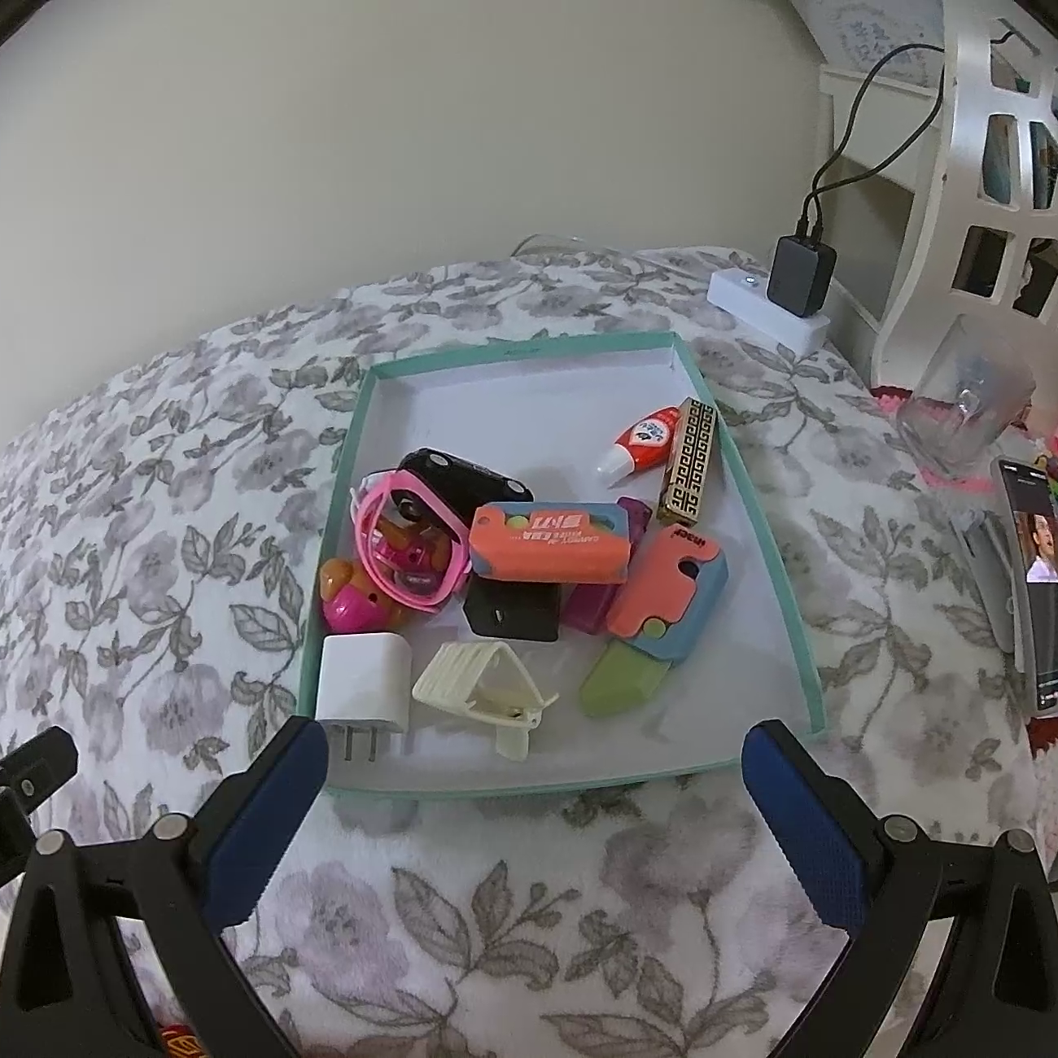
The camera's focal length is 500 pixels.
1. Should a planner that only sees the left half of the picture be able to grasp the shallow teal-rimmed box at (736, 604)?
no
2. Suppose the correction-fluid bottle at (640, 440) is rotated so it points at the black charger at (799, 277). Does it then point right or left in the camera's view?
right
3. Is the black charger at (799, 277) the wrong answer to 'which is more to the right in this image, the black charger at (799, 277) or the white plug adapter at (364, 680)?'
no
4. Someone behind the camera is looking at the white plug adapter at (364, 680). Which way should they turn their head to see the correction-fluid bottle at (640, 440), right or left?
right
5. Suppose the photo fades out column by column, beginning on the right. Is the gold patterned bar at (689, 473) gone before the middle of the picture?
yes
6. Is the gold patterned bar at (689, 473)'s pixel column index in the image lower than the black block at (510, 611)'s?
no
